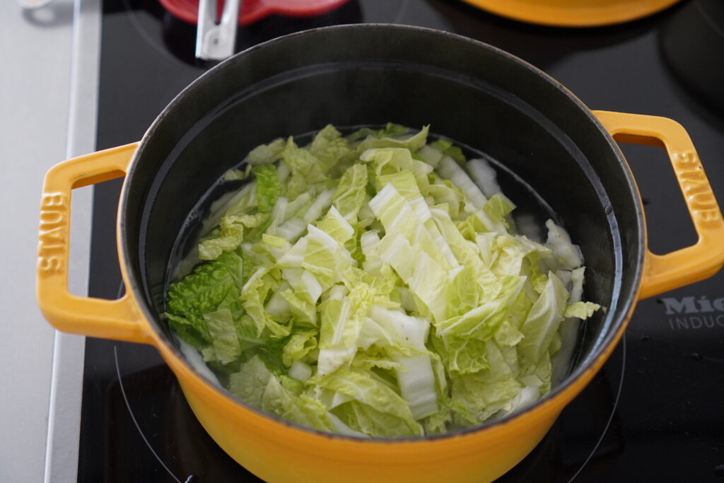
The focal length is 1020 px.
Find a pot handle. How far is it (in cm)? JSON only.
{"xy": [58, 253], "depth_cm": 44.1}
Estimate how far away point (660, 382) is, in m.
0.528
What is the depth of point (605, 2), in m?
0.646
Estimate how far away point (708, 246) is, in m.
0.455
